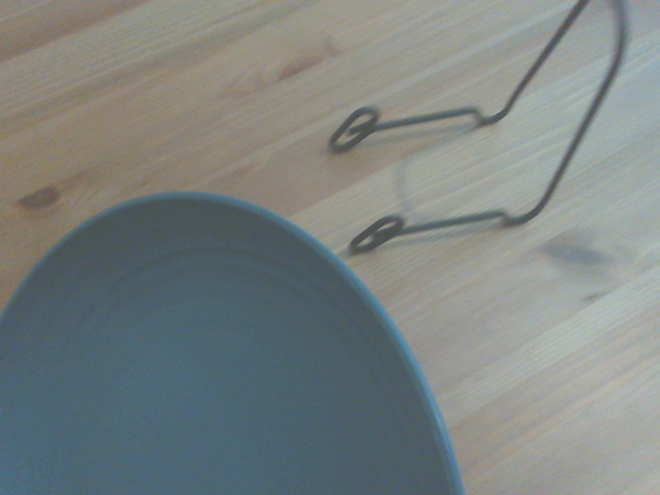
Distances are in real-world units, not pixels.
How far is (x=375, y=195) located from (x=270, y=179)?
7.4 centimetres

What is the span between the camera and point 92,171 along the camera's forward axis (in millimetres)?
436

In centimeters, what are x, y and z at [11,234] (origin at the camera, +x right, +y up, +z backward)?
(-21.0, 0.9, -41.8)

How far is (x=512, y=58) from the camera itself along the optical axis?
0.478m

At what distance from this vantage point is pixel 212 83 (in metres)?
0.466

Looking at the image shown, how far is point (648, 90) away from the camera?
47.7 cm

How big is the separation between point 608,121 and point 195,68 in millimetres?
308

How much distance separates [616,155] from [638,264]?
0.084 metres

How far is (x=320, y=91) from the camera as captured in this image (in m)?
0.465

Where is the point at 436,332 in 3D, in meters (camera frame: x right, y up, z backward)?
(0.068, -0.054, -0.397)

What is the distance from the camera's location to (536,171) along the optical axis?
1.451 ft

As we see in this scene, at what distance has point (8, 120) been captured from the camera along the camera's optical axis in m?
0.449

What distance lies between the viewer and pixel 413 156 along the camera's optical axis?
44.5 centimetres

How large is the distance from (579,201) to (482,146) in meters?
0.076

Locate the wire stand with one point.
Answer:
[493,121]
